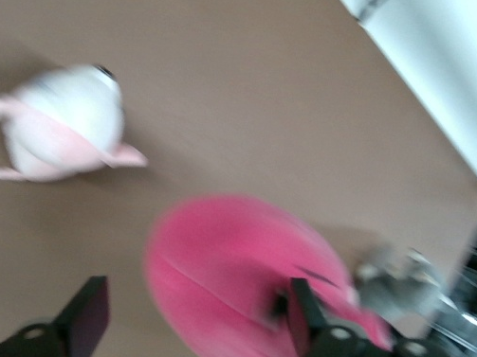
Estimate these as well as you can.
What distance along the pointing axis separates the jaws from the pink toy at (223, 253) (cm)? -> 1.1 centimetres
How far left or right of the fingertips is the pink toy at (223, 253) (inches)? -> Right 0.4 inches
